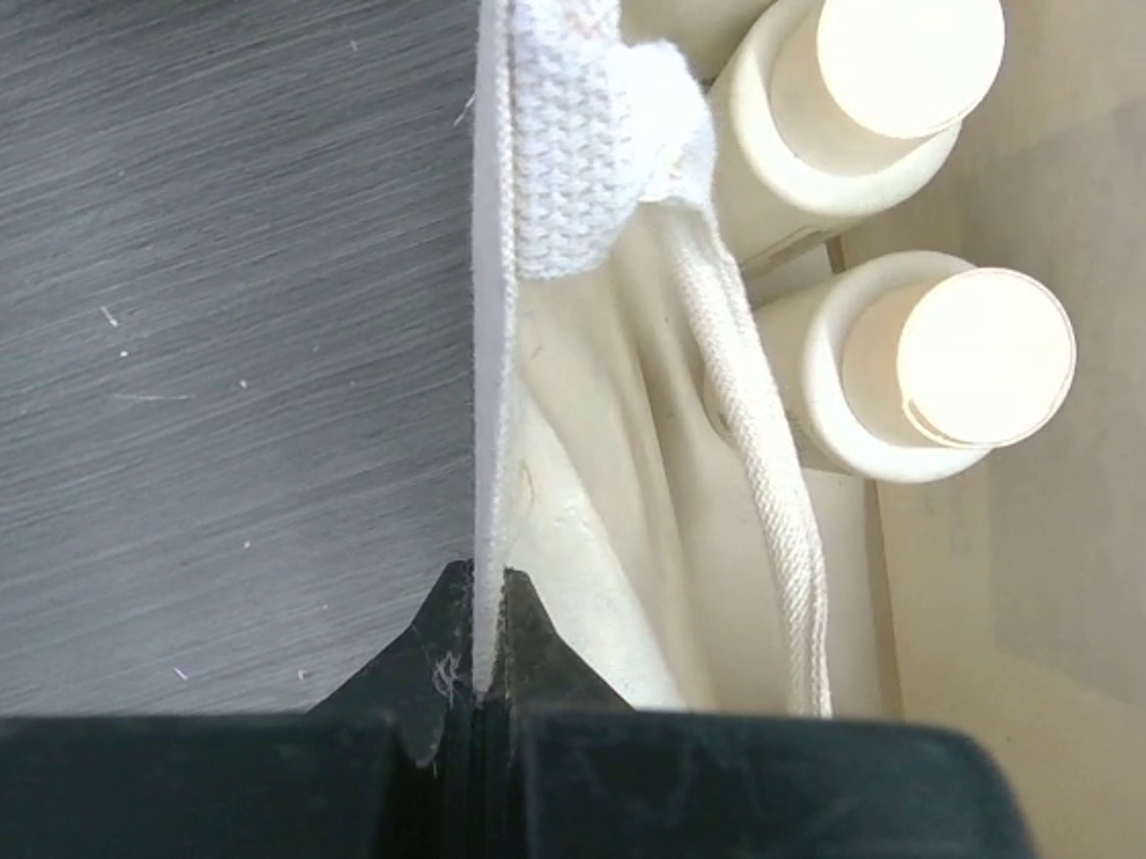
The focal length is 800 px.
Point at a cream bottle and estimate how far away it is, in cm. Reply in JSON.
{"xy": [921, 363], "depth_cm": 20.4}
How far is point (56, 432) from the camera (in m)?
0.363
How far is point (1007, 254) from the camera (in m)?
0.248
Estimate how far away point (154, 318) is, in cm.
35.8
